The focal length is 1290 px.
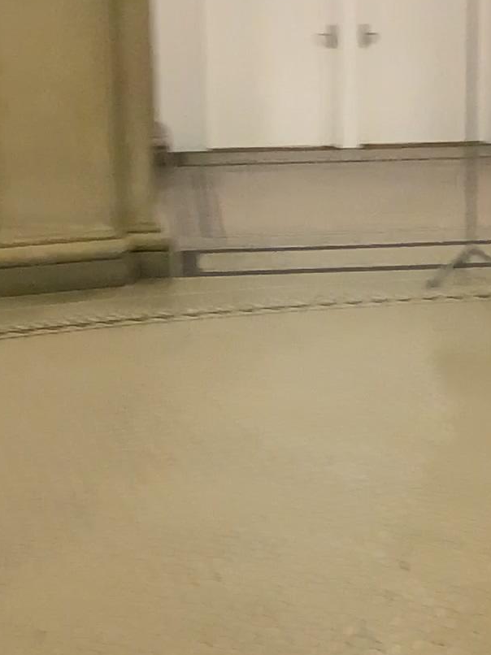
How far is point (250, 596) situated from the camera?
3002 mm

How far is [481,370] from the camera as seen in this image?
4607 mm

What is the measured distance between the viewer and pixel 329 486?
3644 mm

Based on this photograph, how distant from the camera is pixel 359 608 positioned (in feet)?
9.60

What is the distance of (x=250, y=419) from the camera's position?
13.8 feet
